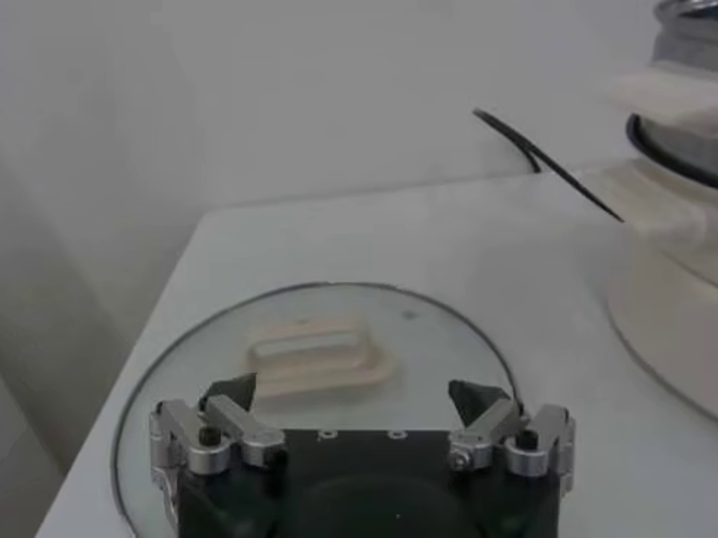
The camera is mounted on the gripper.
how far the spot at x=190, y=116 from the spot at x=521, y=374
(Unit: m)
around 0.476 m
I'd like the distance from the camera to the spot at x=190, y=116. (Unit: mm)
around 581 mm
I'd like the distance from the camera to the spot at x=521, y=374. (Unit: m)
around 0.359 m
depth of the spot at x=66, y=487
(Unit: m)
around 0.296 m
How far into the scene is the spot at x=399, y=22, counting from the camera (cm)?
around 54.3 cm
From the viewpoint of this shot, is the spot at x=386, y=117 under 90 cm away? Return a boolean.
true
